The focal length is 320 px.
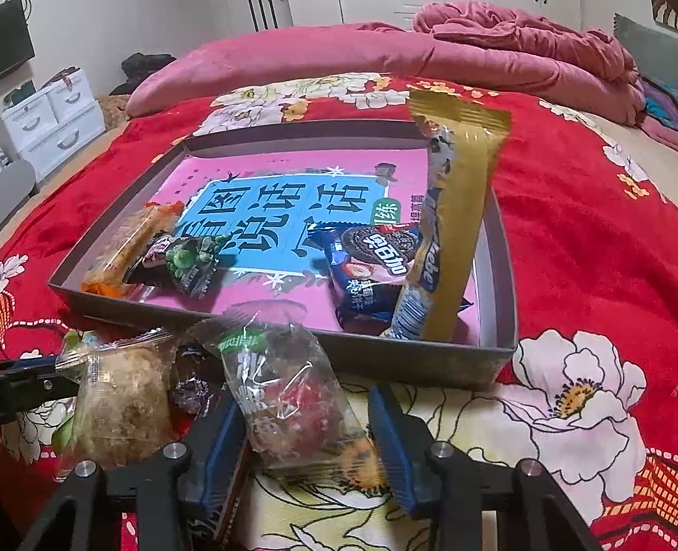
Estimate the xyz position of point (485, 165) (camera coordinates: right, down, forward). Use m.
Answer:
(0.050, -0.038, 0.095)

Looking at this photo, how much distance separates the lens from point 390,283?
13.5cm

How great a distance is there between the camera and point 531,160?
0.24m

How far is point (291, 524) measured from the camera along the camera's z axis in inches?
3.53

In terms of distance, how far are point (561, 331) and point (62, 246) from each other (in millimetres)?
464

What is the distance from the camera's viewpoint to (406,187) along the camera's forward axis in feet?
0.76

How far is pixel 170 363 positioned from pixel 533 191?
0.27 metres

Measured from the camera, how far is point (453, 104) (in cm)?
10.1

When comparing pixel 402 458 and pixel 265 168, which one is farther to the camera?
pixel 265 168

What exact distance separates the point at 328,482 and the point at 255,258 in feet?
0.45

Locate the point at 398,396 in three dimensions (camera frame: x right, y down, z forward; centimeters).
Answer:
(2.6, 5.1, 12.6)

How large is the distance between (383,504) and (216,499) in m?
0.06

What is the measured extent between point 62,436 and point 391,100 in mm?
428

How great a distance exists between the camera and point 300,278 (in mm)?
177

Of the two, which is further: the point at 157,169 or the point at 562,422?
the point at 157,169

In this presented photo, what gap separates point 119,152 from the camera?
1.360 ft

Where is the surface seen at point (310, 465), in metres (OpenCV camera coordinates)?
(-0.009, 0.070, 0.100)

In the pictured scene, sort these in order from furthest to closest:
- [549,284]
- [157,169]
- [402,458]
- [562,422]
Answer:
[157,169] → [549,284] → [562,422] → [402,458]

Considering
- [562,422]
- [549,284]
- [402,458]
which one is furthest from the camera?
[549,284]

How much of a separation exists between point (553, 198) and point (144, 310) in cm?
29.1

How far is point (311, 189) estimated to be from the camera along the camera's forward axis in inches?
9.49

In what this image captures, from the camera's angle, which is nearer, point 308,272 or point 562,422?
point 562,422

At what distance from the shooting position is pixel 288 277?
0.18m
